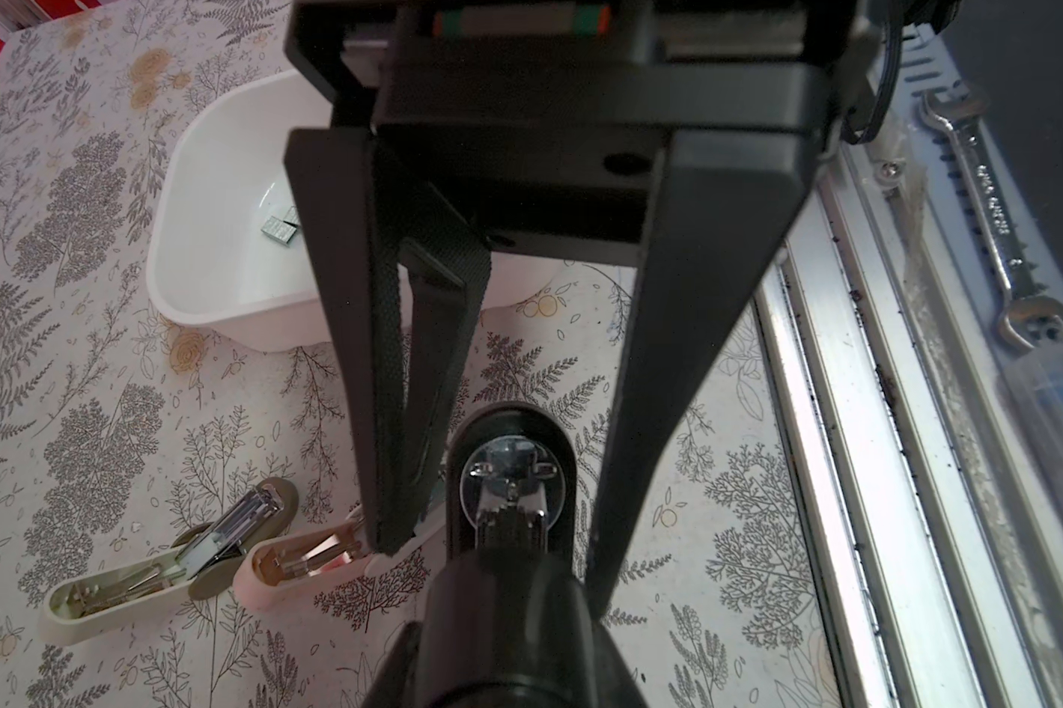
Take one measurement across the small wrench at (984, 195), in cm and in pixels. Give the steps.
Physical size: about 13.7 cm
Edge pixels: (945, 95), (1043, 342)
Apparent size = sqrt((1043 - 945)^2 + (342 - 95)^2) = 266 px
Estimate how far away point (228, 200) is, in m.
0.343
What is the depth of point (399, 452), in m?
0.110
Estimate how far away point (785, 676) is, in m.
0.208
